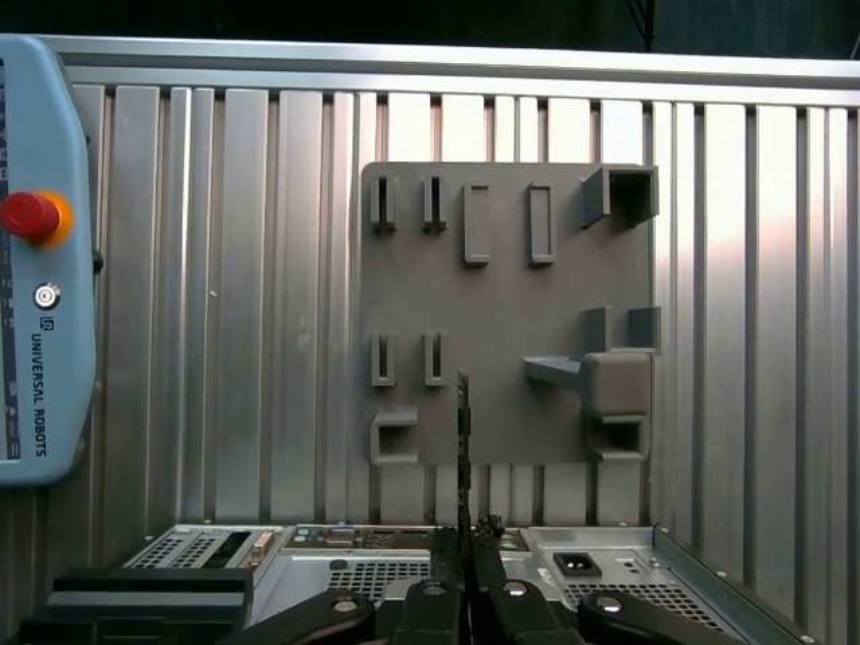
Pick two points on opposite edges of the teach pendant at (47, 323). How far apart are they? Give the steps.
Real size ≈ 28.2 cm
Edge pixels: (47, 47), (47, 483)
Apparent size = 483 − 47 = 436 px
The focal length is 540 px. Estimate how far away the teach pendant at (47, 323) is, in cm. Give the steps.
Depth = focal length × real size ÷ apparent size = 540 × 28.2 ÷ 436 = 34.9 cm
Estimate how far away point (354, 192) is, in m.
0.385
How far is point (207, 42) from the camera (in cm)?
38.3
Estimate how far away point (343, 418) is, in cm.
38.1
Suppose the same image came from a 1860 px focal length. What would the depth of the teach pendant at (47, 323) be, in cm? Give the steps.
Depth = focal length × real size ÷ apparent size = 1860 × 28.2 ÷ 436 = 120.3 cm
